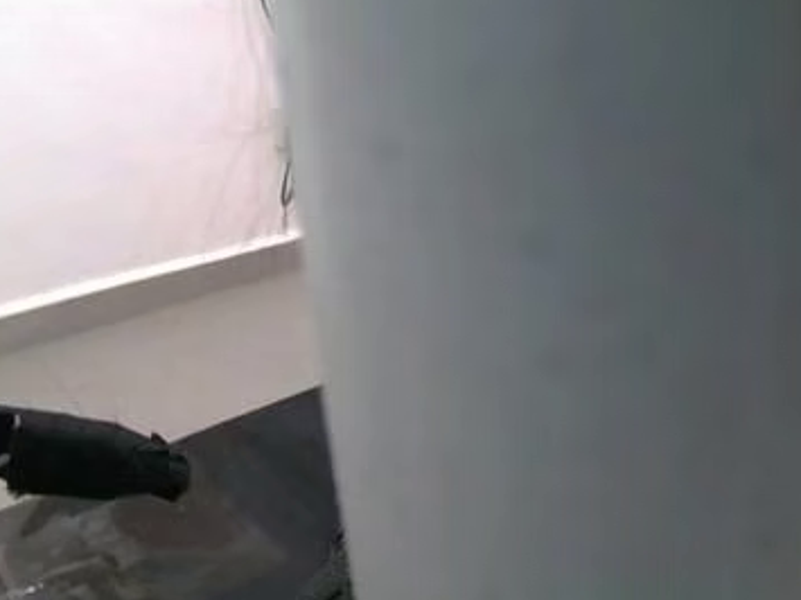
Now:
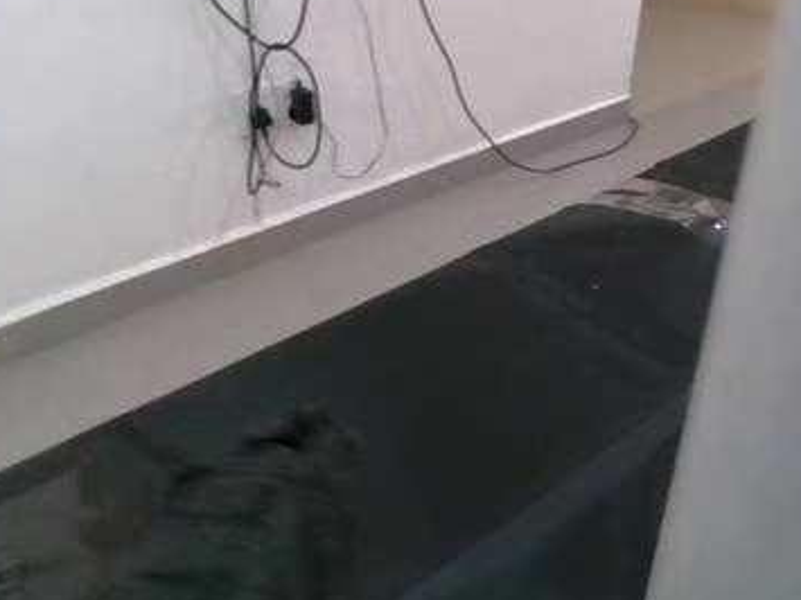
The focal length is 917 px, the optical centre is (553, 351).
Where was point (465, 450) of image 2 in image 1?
hidden
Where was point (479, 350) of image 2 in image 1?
hidden
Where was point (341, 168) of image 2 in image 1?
hidden
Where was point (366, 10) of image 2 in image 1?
hidden
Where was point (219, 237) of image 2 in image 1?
[245, 243]
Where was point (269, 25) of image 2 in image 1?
hidden
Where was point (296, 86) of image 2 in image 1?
hidden
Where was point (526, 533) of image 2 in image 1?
hidden
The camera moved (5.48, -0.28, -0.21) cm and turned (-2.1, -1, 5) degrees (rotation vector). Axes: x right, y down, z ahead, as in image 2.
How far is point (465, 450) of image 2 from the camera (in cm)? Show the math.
In image 1: hidden, so can't triangulate
Depth by eye ≈ 37.5 cm
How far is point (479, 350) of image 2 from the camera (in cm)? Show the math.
In image 1: hidden, so can't triangulate
Depth by eye ≈ 43.1 cm
